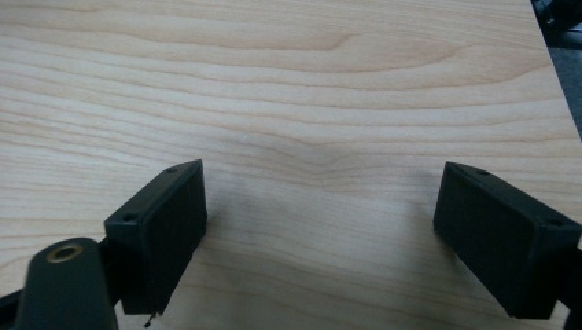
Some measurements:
As far as I can tell, the surface at (232, 142) is 5 in from the camera.
Out of the surface at (288, 160) and the surface at (135, 226), closest to the camera is the surface at (135, 226).
As the crow flies, the surface at (288, 160) to the surface at (416, 175) is 2 in.
The range from the camera to the surface at (389, 270) is 4 in.
The camera depth at the surface at (411, 98) is 5 in.
A string stretched from the surface at (509, 211) to the surface at (232, 142) would measure 4 in.
